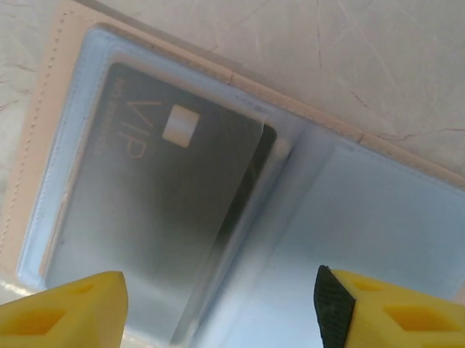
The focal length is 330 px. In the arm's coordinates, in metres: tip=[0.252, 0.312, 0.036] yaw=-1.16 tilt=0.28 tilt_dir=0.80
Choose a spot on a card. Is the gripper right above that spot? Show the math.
Card: pixel (162, 205)
Going straight down, the gripper lands at: (226, 261)
Error right in the image ≈ -0.020 m
Error up in the image ≈ 0.020 m
Image right, in the arm's axes = (cos(yaw), sin(yaw)) = (cos(-1.16), sin(-1.16)) = (0.399, -0.917)
Image up, in the arm's axes = (-sin(yaw), cos(yaw)) = (0.917, 0.399)
Move = error right * image right + error up * image up = -0.020 * (0.399, -0.917) + 0.020 * (0.917, 0.399) = (0.010, 0.026) m
Goal = tip + move = (0.252, 0.312) + (0.010, 0.026) = (0.262, 0.338) m
Distance to move = sqrt(0.010^2 + 0.026^2) = 0.028 m
Lined up (within 0.02 m)? 0.028 >= 0.02, so no
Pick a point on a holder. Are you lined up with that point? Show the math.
Holder: pixel (371, 213)
Going straight down, the gripper lands at: (226, 261)
Error right in the image ≈ 0.045 m
Error up in the image ≈ 0.018 m
Image right, in the arm's axes = (cos(yaw), sin(yaw)) = (cos(-1.16), sin(-1.16)) = (0.399, -0.917)
Image up, in the arm's axes = (-sin(yaw), cos(yaw)) = (0.917, 0.399)
Move = error right * image right + error up * image up = 0.045 * (0.399, -0.917) + 0.018 * (0.917, 0.399) = (0.034, -0.034) m
Goal = tip + move = (0.252, 0.312) + (0.034, -0.034) = (0.286, 0.278) m
Distance to move = sqrt(0.034^2 + (-0.034)^2) = 0.048 m
Lined up (within 0.02 m)? 0.048 >= 0.02, so no
